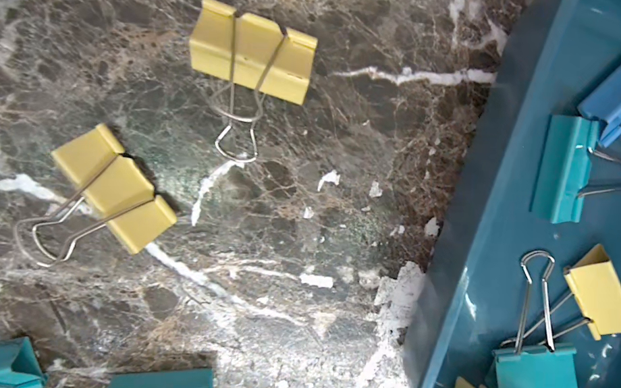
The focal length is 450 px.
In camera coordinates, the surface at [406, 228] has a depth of 0.24m.
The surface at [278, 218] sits 0.23m from the camera.
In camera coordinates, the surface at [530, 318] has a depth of 0.25m.
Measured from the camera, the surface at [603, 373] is 0.25m away.
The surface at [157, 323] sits 0.24m from the camera.
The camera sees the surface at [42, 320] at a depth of 0.24m.
